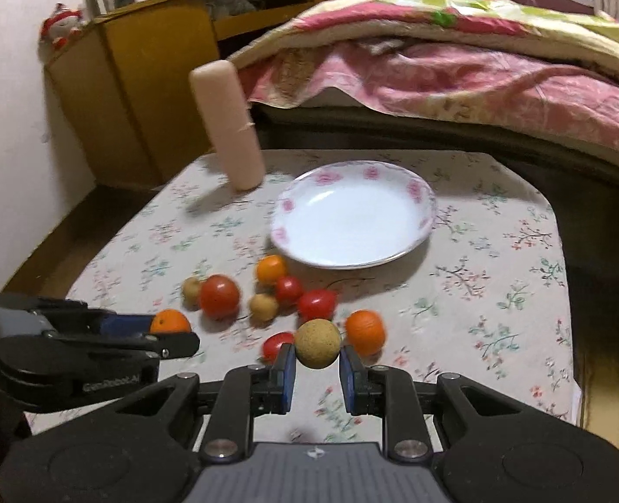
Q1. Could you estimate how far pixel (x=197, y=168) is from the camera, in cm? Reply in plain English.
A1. Around 54 cm.

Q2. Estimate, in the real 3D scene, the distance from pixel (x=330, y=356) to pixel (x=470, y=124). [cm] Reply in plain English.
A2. Close to 35 cm.

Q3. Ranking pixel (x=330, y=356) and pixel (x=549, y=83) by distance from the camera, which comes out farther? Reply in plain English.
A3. The farther one is pixel (x=549, y=83).

